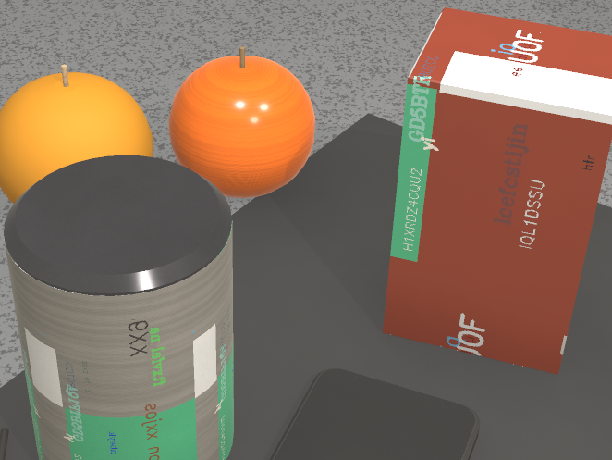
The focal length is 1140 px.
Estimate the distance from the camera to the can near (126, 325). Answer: 353 millimetres
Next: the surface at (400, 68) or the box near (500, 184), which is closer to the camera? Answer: The box near (500, 184)
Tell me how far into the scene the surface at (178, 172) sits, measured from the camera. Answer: 390 millimetres
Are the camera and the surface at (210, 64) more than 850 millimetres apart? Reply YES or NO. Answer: NO
